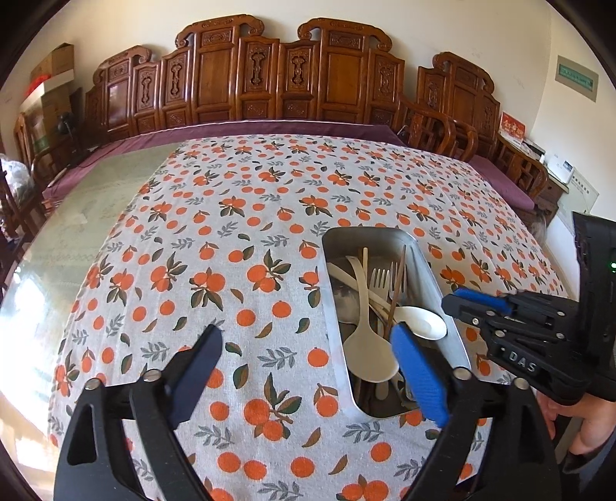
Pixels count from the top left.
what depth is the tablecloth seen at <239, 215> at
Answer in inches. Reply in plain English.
Relative to the camera, the tablecloth seen at <239, 215> sits at a depth of 14.3 in.
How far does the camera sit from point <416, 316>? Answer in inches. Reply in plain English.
Point <416, 316> is at a depth of 9.0 in.
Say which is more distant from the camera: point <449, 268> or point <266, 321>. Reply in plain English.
In this photo, of point <449, 268> and point <266, 321>, the more distant one is point <449, 268>.
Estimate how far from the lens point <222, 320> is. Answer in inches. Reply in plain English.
The estimated depth of point <222, 320> from the camera is 9.6 in.
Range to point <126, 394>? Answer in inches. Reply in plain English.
From the viewpoint of this photo, point <126, 394> is 2.2 in away.
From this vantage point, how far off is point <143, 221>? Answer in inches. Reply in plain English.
The depth of point <143, 221> is 13.5 in.
